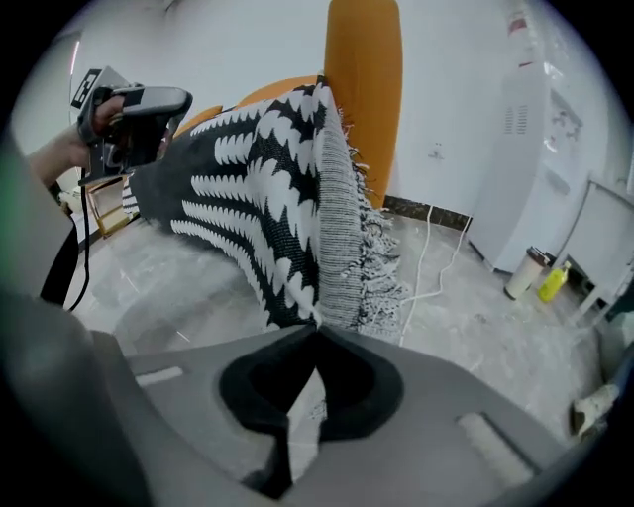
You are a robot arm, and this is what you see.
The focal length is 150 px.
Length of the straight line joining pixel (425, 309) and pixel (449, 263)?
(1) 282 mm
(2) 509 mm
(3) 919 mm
(1)
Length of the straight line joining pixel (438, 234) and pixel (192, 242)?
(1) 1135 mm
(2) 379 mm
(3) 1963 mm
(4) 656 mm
(1)
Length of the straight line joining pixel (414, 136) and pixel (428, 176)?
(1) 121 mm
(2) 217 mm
(2)
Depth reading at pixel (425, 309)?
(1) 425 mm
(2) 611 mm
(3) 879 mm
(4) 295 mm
(4)
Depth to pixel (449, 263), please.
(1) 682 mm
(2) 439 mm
(2)
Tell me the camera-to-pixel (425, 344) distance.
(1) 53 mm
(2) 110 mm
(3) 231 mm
(3)
